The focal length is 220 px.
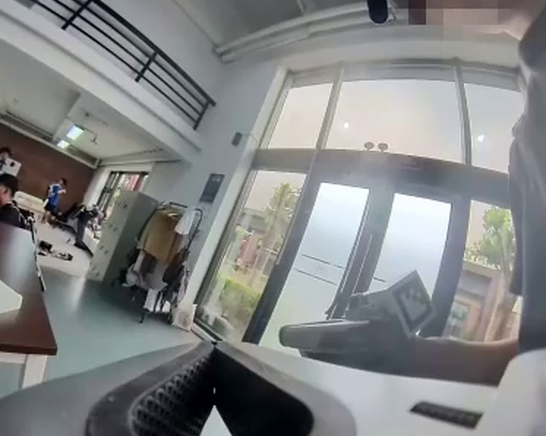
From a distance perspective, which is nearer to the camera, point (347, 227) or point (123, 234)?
point (347, 227)

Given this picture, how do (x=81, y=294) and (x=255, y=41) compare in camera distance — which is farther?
(x=255, y=41)

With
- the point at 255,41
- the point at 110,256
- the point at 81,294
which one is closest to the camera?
the point at 81,294

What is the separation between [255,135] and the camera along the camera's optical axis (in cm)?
322.3

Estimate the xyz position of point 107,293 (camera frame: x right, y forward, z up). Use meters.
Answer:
(-2.372, 2.523, -1.122)

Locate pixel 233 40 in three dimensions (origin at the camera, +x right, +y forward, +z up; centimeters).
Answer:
(-59.1, 389.6, 367.9)

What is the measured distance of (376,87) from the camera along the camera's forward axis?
2945 millimetres

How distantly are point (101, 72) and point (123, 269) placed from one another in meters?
2.748

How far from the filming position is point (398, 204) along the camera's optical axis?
2.282 meters

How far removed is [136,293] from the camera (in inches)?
103.82

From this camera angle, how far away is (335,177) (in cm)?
267.5

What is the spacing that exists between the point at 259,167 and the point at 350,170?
4.105 feet

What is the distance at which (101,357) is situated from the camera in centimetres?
122.7

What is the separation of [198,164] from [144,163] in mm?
1975

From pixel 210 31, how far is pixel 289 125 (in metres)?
2.538

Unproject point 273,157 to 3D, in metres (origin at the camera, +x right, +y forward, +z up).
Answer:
(0.018, 3.186, 0.869)

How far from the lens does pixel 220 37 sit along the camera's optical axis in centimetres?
369.3

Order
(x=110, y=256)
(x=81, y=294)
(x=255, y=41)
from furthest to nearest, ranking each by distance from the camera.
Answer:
(x=255, y=41) → (x=110, y=256) → (x=81, y=294)

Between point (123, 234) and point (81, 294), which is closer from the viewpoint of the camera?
point (81, 294)

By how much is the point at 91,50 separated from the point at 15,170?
198.12 inches

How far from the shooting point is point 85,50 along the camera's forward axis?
1.684m

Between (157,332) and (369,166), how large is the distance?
10.170ft

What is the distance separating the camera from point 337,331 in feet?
0.769
